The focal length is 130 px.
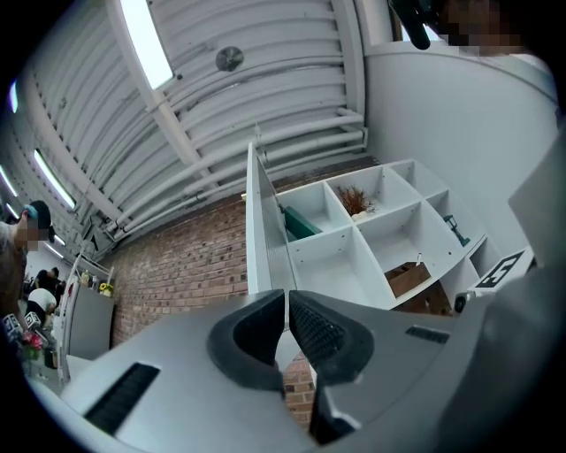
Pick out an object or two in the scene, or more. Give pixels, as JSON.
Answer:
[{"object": "door", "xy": [258, 231]}]

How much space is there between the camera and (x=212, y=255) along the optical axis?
947mm

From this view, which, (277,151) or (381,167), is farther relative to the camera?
(277,151)

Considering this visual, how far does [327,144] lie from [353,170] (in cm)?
36.1

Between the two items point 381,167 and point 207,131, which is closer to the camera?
point 381,167

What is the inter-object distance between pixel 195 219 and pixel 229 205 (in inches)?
16.79

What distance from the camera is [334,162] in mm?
1343

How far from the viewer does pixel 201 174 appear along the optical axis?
1.261 m

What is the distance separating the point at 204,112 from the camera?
0.974 m

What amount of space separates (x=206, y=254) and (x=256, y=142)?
0.997m

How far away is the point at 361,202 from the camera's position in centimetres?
64.3

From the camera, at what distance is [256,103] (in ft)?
3.407

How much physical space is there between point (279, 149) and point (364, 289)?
3.952 feet

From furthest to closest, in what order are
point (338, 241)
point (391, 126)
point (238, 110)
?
point (238, 110)
point (391, 126)
point (338, 241)

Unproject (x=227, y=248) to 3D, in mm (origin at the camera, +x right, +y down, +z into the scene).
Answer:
(-429, 179, 956)

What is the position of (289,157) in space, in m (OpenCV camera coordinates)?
(0.048, -0.654, 1.212)

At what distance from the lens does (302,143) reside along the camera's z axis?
1.086 meters

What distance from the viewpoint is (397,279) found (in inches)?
15.59
